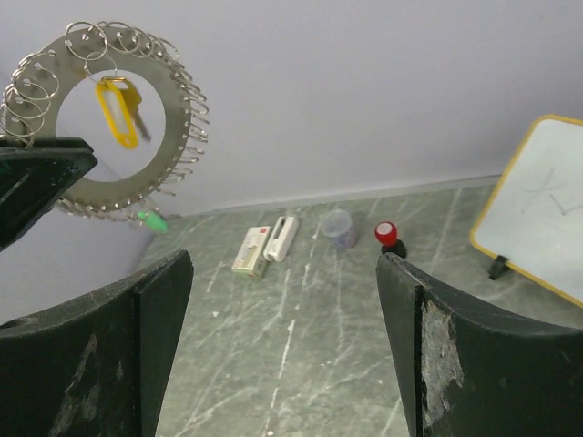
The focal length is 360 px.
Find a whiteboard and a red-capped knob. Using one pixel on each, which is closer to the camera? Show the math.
Whiteboard: pixel (529, 223), depth ≈ 49.2 cm
Red-capped knob: pixel (385, 231), depth ≈ 57.2 cm
Depths: 49.2 < 57.2
Answer: whiteboard
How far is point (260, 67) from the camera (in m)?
0.602
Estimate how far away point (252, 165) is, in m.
0.800
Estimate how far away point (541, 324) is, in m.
0.072
